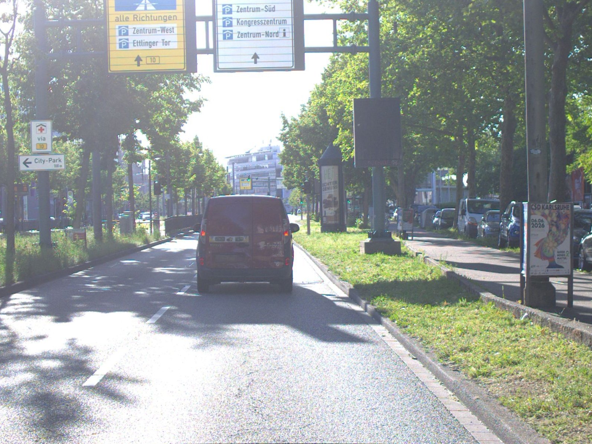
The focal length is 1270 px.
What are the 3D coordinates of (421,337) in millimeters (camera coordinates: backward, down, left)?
(-14062, 1272, -1391)

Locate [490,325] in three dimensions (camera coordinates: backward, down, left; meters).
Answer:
(-14.75, 1.19, -2.25)

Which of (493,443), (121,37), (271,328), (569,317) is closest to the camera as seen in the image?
(493,443)

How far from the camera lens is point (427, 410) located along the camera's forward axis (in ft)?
32.1

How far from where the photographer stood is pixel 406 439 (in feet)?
27.9

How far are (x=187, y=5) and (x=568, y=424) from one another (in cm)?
2816

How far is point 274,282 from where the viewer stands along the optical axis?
22188 mm

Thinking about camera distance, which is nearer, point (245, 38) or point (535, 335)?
point (535, 335)

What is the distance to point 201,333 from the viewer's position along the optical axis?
1565 cm

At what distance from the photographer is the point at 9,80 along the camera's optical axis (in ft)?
106

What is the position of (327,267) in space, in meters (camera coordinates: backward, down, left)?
(-34.27, 1.22, -0.85)

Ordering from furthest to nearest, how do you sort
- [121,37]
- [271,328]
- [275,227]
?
[121,37]
[275,227]
[271,328]

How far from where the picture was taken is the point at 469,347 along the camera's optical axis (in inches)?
496

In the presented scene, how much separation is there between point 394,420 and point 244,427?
116 cm

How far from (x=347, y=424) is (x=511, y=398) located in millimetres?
1351

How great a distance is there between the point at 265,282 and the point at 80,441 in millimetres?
14067

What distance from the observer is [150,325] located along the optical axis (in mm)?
16754

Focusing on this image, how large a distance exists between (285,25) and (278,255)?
569 inches

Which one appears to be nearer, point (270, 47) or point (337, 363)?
point (337, 363)

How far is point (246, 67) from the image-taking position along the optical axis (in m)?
35.1

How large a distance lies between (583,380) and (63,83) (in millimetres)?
28797

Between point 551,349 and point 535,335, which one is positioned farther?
point 535,335

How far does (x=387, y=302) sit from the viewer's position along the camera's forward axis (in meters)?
18.6
